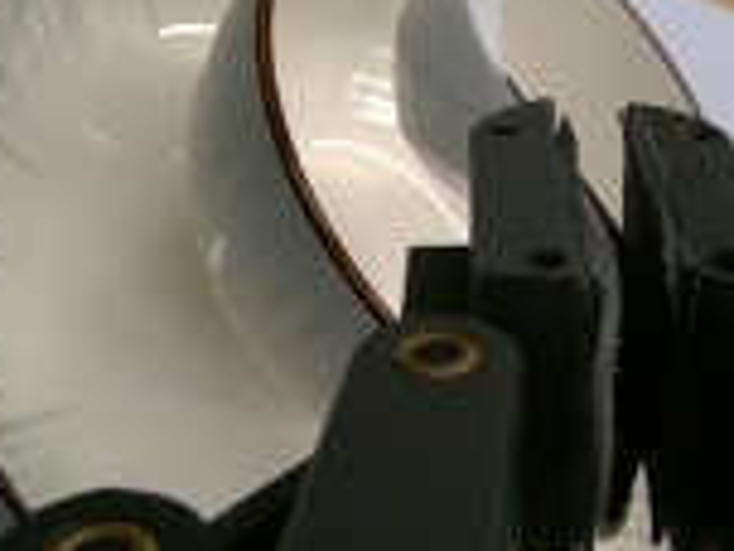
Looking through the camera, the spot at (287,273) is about 16.0 centimetres away.
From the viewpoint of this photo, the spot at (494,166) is 9.6 centimetres away.
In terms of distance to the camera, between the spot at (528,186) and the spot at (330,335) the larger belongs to the spot at (330,335).
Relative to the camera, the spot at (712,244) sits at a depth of 7.9 centimetres.
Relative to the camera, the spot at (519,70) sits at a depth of 22.9 centimetres.
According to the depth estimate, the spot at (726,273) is 7.6 centimetres from the camera.
